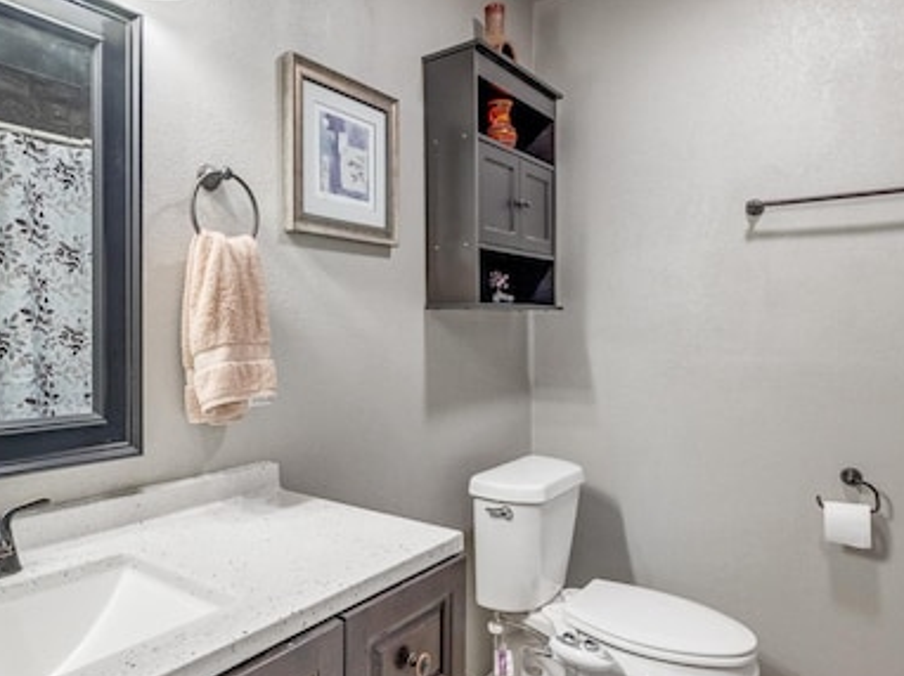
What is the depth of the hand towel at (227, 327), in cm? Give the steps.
Edge pixels: (212, 230), (226, 422)
Actual span ≈ 36.2 cm
Span in the image = √((226 − 212)² + (422 − 230)²) = 193 px
Focal length ≈ 630 px
Distance = focal length × actual span ÷ span in the image = 630 × 36.2 ÷ 193 = 118.2 cm
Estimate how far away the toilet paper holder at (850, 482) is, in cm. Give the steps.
Edge pixels: (815, 497), (882, 505)
Actual span ≈ 19.0 cm
Span in the image = √((882 − 815)² + (505 − 497)²) = 67 px
Distance = focal length × actual span ÷ span in the image = 630 × 19.0 ÷ 67 = 178.7 cm
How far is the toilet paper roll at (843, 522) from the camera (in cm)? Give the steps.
Edge pixels: (822, 525), (872, 525)
Actual span ≈ 13.4 cm
Span in the image = 872 − 822 = 50 px
Distance = focal length × actual span ÷ span in the image = 630 × 13.4 ÷ 50 = 168.8 cm
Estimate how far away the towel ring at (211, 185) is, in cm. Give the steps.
Edge pixels: (202, 166), (201, 230)
Actual span ≈ 12.9 cm
Span in the image = √((202 − 201)² + (230 − 166)²) = 64 px
Distance = focal length × actual span ÷ span in the image = 630 × 12.9 ÷ 64 = 127.0 cm
